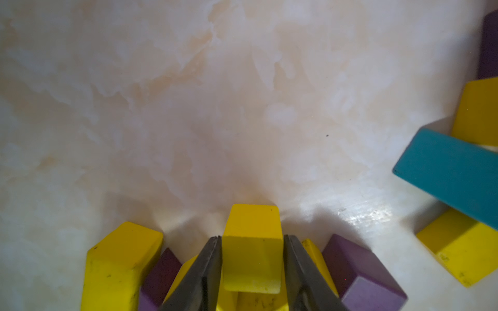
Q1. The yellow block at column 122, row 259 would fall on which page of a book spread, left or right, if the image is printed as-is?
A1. left

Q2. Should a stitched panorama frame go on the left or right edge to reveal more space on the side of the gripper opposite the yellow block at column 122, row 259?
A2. right

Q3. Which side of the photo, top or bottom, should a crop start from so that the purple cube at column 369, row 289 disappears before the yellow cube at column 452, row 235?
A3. bottom

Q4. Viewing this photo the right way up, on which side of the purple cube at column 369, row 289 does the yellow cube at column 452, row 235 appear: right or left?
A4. right

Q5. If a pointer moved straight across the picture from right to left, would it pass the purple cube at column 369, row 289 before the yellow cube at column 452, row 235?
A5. no

